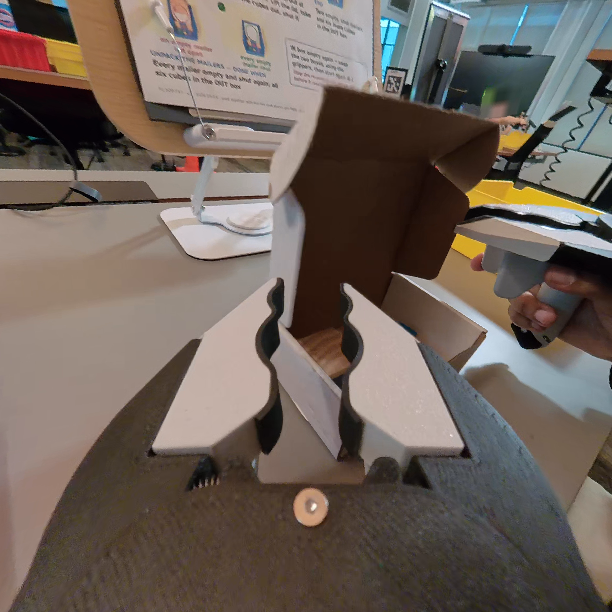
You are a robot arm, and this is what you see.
The distance separating the white mailer box at (429,317) and the wooden cube at (323,351) is roughly 110 mm.
In this photo, of the wooden cube at (323,351) and the white mailer box at (429,317), the more distant one is the white mailer box.
Of the white stand at (214,236) and point (324,226), the one sitting further away is the white stand at (214,236).
Measured point to point, point (60,459) and the white stand at (214,236) are 304 mm apart.
A straight line from point (7,425) to point (164,435) would be 189 mm long.
The vector from point (194,85) to point (234,150) has a length of 58 mm.
The depth of point (234,150) is 296 mm.
Seen from the camera, point (164,435) lies at a depth of 66 mm.
